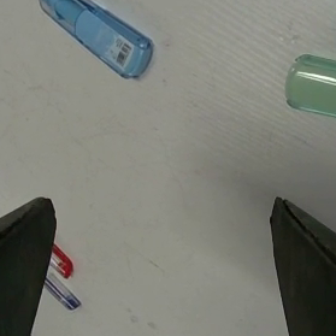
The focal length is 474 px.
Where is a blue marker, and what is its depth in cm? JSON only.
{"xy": [95, 30], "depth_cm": 28.2}
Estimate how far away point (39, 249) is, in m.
0.14
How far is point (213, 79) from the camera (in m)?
0.27
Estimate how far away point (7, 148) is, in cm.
36.8
